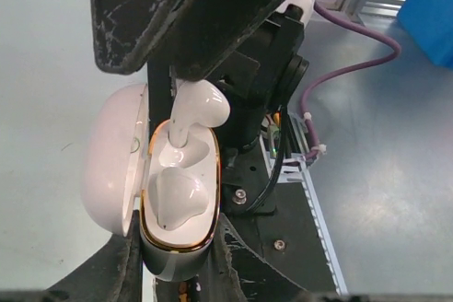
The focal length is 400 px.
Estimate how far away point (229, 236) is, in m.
0.12
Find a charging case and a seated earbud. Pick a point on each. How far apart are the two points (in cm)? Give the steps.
Charging case: pixel (126, 159), depth ≈ 10.3 cm
Seated earbud: pixel (180, 194), depth ≈ 11.0 cm
Offset in the image plane ≈ 1.7 cm
Depth offset = 11.0 − 10.3 = 0.7 cm
Distance = √(offset in the image plane² + depth offset²) = √(1.7² + 0.7²) = 1.8 cm
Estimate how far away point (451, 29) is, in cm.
54.3
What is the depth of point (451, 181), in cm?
43.2
